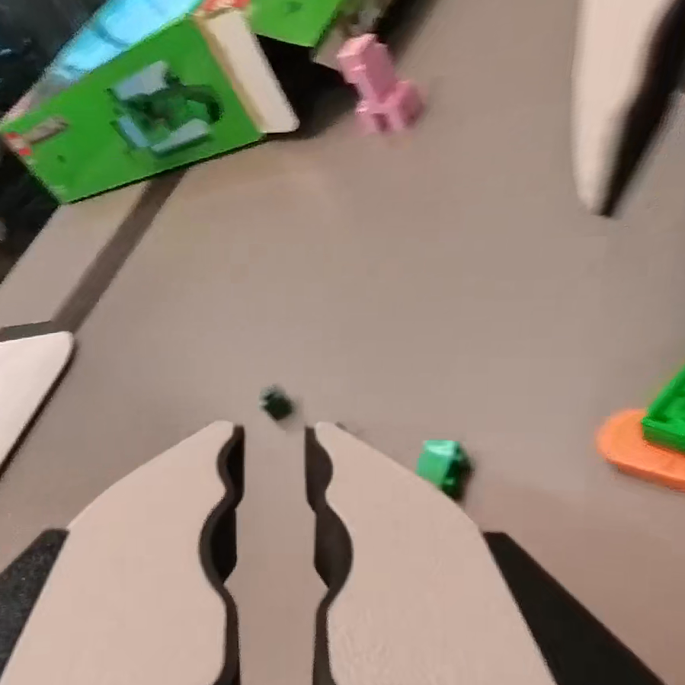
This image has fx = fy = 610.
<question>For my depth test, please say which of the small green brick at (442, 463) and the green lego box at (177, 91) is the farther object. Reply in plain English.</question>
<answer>Comparing how far the small green brick at (442, 463) and the green lego box at (177, 91) are from the camera, the farther is the green lego box.</answer>
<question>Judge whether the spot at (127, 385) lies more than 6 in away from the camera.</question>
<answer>Yes.</answer>
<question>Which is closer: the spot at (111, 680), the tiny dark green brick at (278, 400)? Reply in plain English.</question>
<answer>Depth-wise, of the spot at (111, 680) and the tiny dark green brick at (278, 400), the nearer is the spot at (111, 680).</answer>
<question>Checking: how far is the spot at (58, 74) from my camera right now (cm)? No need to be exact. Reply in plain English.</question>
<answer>The depth of the spot at (58, 74) is 49 cm.</answer>
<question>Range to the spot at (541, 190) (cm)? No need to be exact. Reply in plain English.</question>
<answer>In this image, the depth of the spot at (541, 190) is roughly 24 cm.</answer>
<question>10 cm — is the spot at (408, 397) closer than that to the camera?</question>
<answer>No.</answer>
